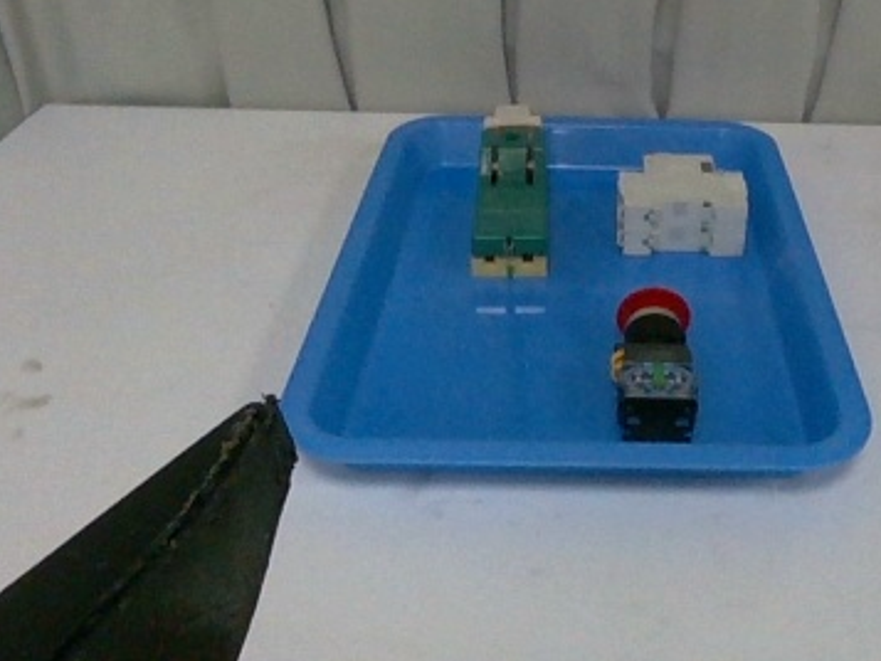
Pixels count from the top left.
Relative to the jaws, the side-to-side position of the blue tray at (433, 363) is 85 mm left.
Along where the gripper points, the separation between its tips and the blue tray at (433, 363) is 318 mm.
